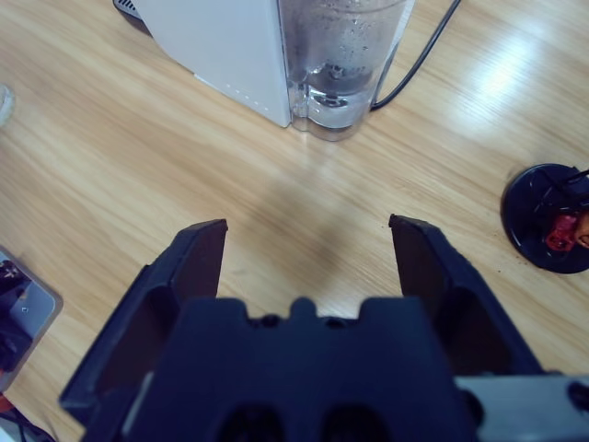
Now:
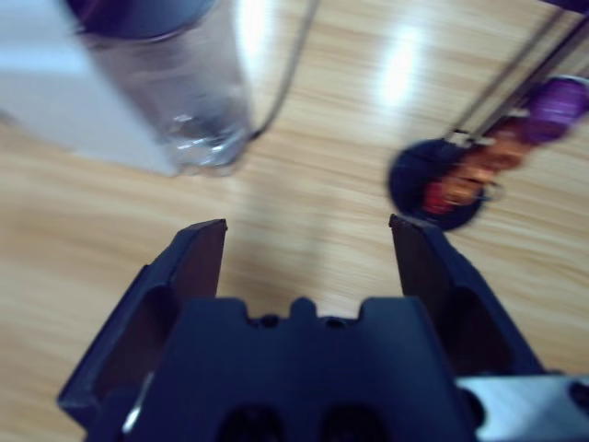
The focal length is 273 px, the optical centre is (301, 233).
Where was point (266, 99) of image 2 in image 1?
[397, 72]
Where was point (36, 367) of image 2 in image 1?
[110, 271]
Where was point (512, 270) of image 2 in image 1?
out of view
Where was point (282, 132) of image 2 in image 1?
[404, 110]
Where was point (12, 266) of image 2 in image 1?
[110, 170]
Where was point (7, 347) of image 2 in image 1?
[87, 244]
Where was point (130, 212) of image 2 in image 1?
[232, 151]
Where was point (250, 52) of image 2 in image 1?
hidden
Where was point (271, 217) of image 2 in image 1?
[368, 198]
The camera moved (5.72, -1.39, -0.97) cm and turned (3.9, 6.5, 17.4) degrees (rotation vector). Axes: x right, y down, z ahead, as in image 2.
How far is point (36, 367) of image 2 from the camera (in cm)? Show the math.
Match in image 1: (110, 271)
Lens distortion: too large to triangulate
Estimated depth ≈ 24.7 cm
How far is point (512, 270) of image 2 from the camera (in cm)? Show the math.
Match in image 1: out of view, so can't triangulate
Estimated depth ≈ 28.8 cm
